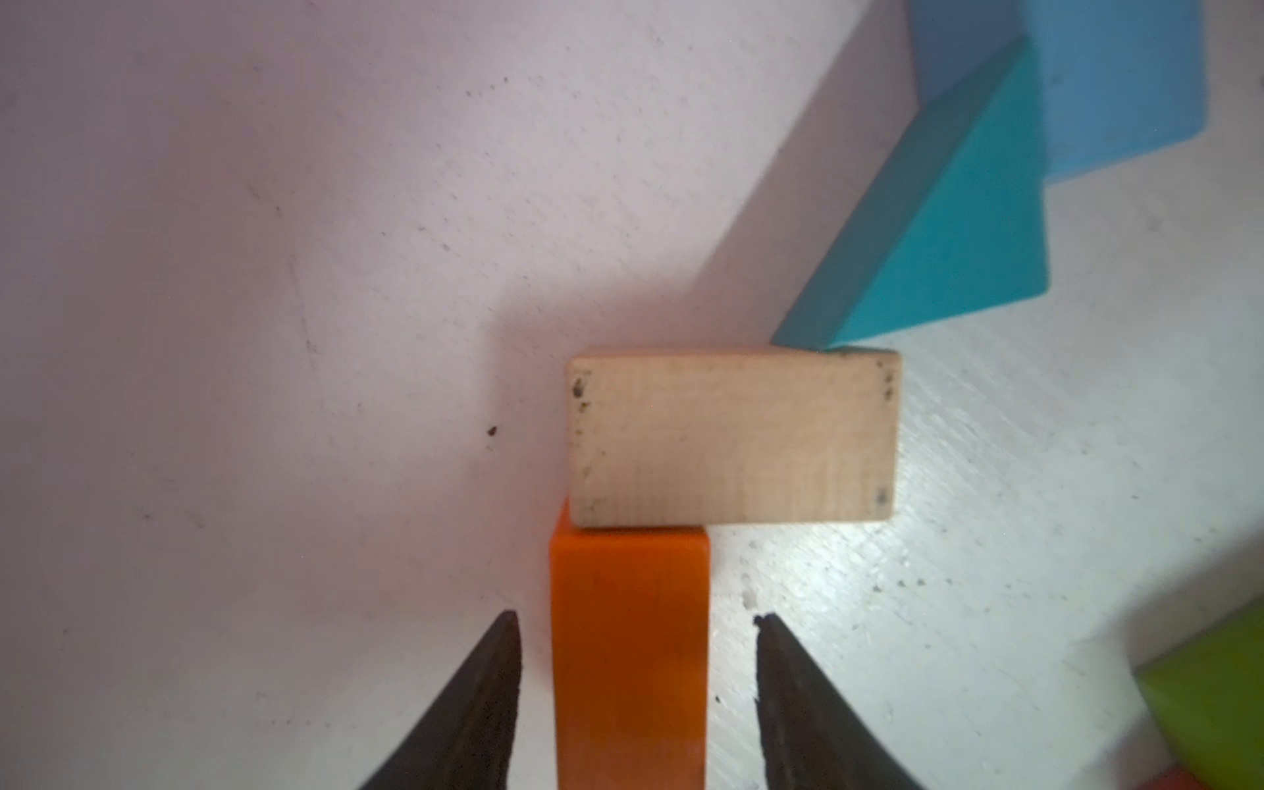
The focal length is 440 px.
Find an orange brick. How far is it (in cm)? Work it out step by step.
Location: (629, 683)
Opposite edges: (552, 645), (708, 645)
Size in the image = 708 - 552 = 156 px
True size ≈ 2.9 cm
Depth = focal length × true size / size in the image = 440 × 2.9 / 156 = 8.2 cm
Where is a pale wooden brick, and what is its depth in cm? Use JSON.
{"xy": [732, 436], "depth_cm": 7.8}
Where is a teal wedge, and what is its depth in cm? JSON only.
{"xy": [956, 239], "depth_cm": 7.3}
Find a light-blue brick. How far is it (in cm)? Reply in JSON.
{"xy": [1122, 87], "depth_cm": 7.0}
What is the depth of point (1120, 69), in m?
0.069
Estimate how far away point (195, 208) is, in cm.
9.8
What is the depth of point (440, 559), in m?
0.110
